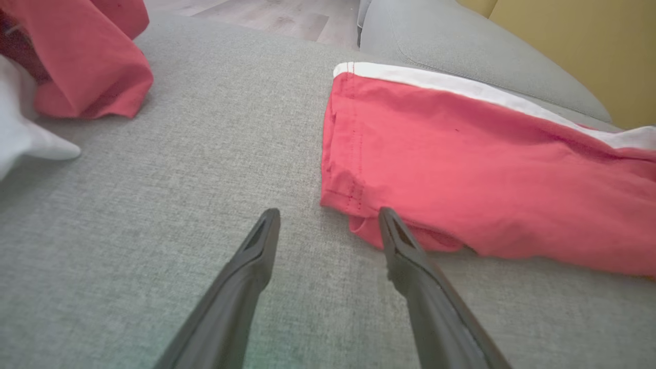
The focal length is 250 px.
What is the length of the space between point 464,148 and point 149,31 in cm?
32.0

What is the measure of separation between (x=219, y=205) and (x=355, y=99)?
0.439 ft

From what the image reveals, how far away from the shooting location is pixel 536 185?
0.147 meters

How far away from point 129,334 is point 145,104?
138 millimetres

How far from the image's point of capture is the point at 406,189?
137 mm

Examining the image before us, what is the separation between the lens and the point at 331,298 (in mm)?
102

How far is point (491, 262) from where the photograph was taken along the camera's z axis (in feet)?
0.412

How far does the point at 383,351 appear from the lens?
9.4 centimetres

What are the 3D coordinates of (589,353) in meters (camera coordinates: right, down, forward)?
(0.118, 0.071, 0.105)

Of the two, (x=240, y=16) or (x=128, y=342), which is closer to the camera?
(x=128, y=342)

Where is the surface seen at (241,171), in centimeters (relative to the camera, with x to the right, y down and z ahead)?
(-4.7, -1.3, 13.4)

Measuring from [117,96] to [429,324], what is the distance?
0.193 metres

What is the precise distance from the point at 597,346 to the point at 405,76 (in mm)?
209

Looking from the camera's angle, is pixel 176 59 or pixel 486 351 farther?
pixel 176 59

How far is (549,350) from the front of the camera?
103 millimetres

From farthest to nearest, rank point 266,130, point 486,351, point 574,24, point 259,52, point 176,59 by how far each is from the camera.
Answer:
point 574,24
point 259,52
point 176,59
point 266,130
point 486,351

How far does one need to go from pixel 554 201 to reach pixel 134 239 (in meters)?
0.212

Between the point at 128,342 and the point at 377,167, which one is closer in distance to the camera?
the point at 128,342

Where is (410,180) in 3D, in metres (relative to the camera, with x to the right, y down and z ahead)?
(0.047, -0.009, 0.143)

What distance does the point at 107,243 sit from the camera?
0.329 ft

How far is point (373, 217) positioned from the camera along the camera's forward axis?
11.9 cm

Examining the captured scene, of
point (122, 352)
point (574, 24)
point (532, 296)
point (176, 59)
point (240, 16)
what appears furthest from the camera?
point (240, 16)

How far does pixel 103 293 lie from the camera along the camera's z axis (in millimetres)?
90
